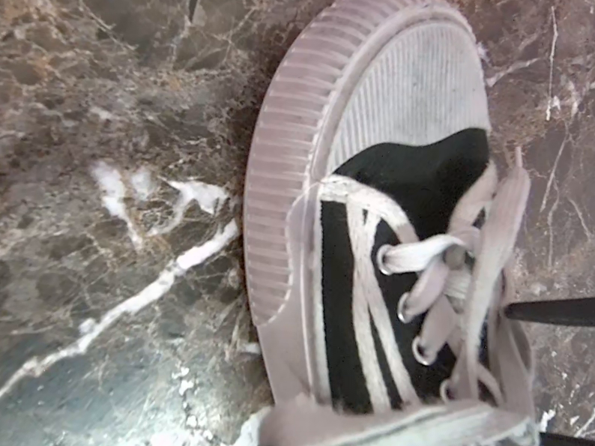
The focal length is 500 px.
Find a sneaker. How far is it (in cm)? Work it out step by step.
Location: (382, 211)
Edge pixels: (259, 336), (502, 311)
Size in the image = √((502 − 259)² + (336 − 311)²) = 244 px
True size ≈ 8.3 cm
Distance = focal length × true size / size in the image = 500 × 8.3 / 244 = 17.0 cm
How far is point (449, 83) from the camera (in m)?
0.166
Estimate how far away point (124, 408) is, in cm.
15.7
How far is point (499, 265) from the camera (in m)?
0.160
